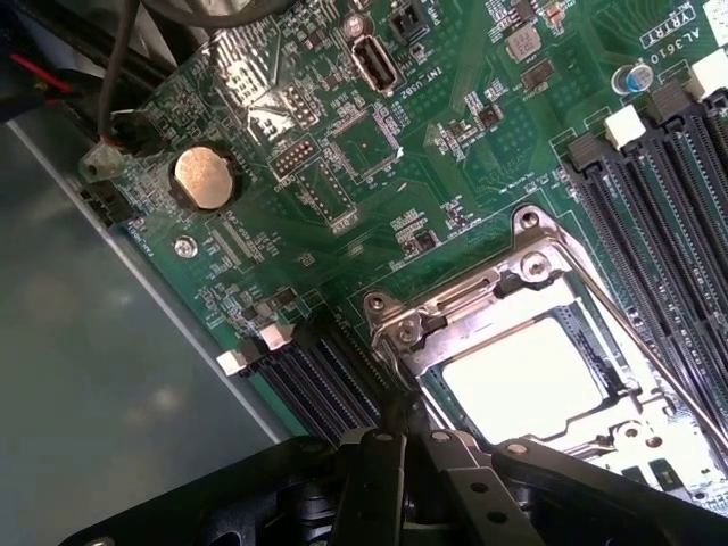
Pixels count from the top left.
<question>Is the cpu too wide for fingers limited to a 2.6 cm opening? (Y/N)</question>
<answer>Y</answer>
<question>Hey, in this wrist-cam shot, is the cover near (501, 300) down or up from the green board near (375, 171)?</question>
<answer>down</answer>
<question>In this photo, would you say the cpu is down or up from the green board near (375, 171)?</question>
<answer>down</answer>
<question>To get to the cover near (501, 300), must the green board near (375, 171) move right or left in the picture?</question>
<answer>right</answer>
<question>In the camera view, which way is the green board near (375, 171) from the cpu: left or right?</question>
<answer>left</answer>
